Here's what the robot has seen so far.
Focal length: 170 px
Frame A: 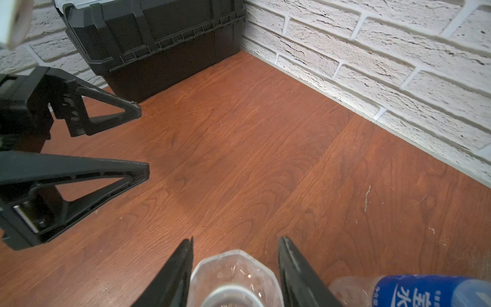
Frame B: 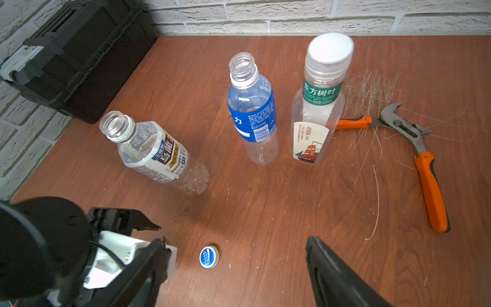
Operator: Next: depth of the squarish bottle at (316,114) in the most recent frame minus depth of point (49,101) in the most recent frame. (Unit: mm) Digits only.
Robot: -236
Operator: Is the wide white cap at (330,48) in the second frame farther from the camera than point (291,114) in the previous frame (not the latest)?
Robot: No.
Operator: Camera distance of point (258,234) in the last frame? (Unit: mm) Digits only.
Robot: 296
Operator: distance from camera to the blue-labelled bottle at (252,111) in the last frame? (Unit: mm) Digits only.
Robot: 202
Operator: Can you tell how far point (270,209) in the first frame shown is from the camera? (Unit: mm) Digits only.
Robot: 290
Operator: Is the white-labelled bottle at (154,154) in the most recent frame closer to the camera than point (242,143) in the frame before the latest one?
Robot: Yes.
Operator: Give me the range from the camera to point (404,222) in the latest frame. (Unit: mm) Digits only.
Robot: 254
